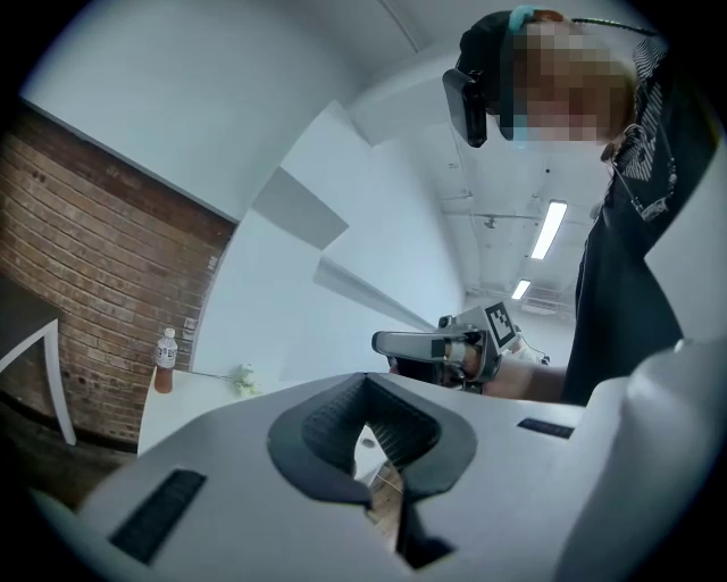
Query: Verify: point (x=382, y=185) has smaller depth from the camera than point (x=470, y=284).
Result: Yes
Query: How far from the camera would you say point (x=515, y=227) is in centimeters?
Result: 216
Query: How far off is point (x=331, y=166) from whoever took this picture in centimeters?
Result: 65
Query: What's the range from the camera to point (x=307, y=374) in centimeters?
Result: 114
